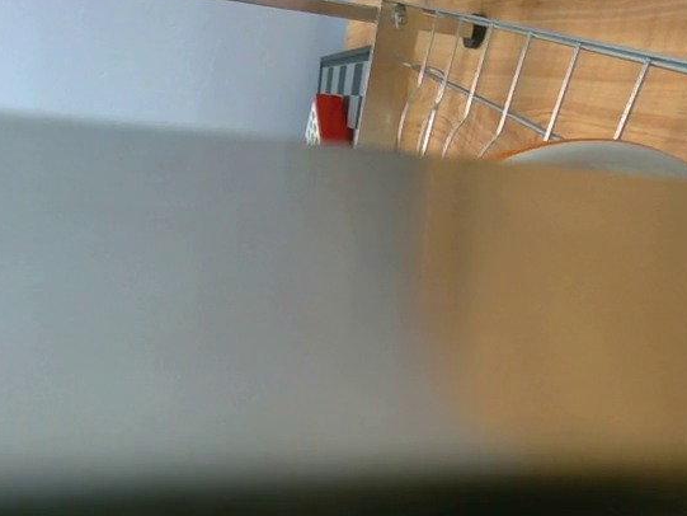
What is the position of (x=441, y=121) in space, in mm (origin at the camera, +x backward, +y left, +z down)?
(-445, -80, -111)

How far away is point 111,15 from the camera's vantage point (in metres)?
0.74

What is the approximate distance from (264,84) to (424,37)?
45.4 cm

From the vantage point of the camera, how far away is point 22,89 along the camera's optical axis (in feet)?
2.46

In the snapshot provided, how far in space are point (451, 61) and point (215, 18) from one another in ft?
1.53

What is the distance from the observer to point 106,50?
75.3 centimetres

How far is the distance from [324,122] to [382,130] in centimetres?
25.1

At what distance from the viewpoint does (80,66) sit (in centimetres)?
75.3

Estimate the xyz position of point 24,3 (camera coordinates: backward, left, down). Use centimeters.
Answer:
(-71.6, 40.8, -32.7)

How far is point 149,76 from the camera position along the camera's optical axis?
0.78 metres

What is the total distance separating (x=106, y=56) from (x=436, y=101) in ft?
1.73

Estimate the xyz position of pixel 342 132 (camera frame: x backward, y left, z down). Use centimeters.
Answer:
(-63.3, 0.1, -14.4)

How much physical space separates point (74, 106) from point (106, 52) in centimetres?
8.6

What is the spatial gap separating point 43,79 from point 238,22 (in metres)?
0.27

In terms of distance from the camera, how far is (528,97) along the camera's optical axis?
0.32m

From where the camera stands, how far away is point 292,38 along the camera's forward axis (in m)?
0.80

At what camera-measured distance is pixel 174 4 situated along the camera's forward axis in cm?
75.1

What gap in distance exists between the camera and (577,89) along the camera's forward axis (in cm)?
28.3
